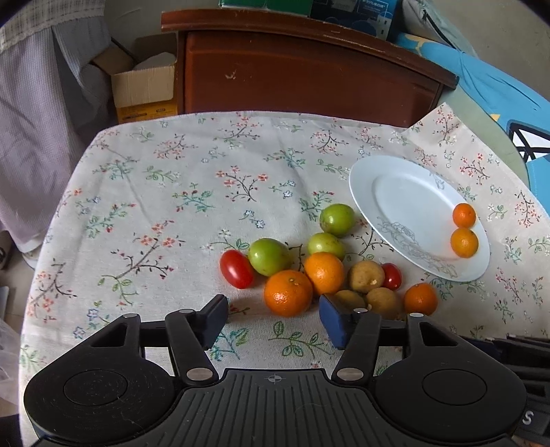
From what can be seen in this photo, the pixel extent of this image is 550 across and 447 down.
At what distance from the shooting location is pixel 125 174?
24.2 centimetres

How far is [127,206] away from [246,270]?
0.137m

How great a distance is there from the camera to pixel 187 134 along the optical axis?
0.305m

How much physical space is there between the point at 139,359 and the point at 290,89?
0.374m

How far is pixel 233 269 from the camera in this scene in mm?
174

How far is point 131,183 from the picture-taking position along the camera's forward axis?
0.771 feet

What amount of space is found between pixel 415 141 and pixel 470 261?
0.285 m

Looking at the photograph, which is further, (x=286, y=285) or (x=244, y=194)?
(x=244, y=194)

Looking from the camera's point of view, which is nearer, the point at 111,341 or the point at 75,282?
the point at 111,341

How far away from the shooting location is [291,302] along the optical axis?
0.158m

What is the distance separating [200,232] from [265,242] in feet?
0.211

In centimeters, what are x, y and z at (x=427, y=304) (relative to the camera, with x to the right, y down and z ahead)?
(11.7, 5.2, 16.9)

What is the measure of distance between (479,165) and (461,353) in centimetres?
40.7

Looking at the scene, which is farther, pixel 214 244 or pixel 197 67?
pixel 197 67

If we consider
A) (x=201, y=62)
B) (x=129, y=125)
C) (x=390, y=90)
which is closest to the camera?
(x=201, y=62)

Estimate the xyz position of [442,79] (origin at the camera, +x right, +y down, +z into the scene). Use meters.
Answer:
(0.296, -0.281, 0.320)

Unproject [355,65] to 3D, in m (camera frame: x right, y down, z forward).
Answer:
(0.119, -0.258, 0.309)

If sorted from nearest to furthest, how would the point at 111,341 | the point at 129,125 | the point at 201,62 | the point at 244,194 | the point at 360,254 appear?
the point at 111,341
the point at 360,254
the point at 244,194
the point at 201,62
the point at 129,125

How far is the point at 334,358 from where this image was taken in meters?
0.155

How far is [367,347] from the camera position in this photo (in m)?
0.073

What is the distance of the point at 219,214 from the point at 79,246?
133 mm

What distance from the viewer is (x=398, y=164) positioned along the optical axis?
0.324 metres

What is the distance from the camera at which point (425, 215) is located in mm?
272
